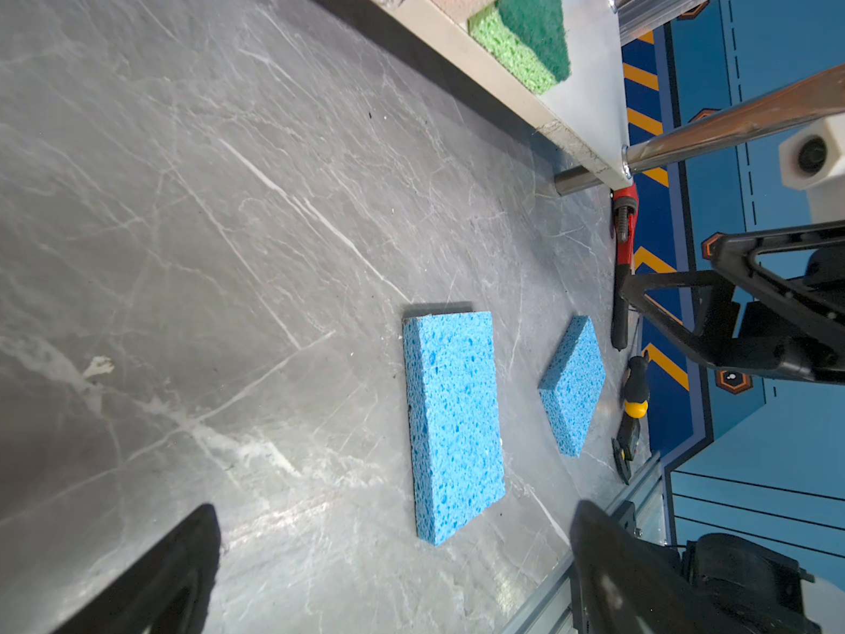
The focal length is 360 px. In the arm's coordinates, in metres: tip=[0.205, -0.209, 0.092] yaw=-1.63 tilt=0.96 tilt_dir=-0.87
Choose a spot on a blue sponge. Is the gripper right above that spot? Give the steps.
Blue sponge: pixel (451, 364)
Spot straight below the gripper: (264, 468)
Gap right in the image ≈ 0.110 m
Gap up in the image ≈ 0.040 m
Image right, in the arm's axes = (cos(yaw), sin(yaw)) = (cos(-1.63), sin(-1.63)) = (-0.059, -0.998)
Image up, in the arm's axes = (-sin(yaw), cos(yaw)) = (0.998, -0.059)
Move = gap right × image right + gap up × image up = 0.110 × (-0.059, -0.998) + 0.040 × (0.998, -0.059) = (0.033, -0.112) m
New position = tip + move = (0.205, -0.209) + (0.033, -0.112) = (0.238, -0.321) m
Length of the move = √(0.033² + (-0.112)²) = 0.117 m
Lined up (within 0.02 m)? 0.117 ≥ 0.02, so no
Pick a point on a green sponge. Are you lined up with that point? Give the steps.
Green sponge: pixel (487, 28)
Spot straight below the gripper: (264, 468)
Gap right in the image ≈ 0.059 m
Gap up in the image ≈ 0.177 m
Image right, in the arm's axes = (cos(yaw), sin(yaw)) = (cos(-1.63), sin(-1.63)) = (-0.059, -0.998)
Image up, in the arm's axes = (-sin(yaw), cos(yaw)) = (0.998, -0.059)
Move = gap right × image right + gap up × image up = 0.059 × (-0.059, -0.998) + 0.177 × (0.998, -0.059) = (0.173, -0.069) m
New position = tip + move = (0.205, -0.209) + (0.173, -0.069) = (0.378, -0.278) m
Length of the move = √(0.173² + (-0.069)²) = 0.186 m
Lined up (within 0.02 m)? 0.186 ≥ 0.02, so no
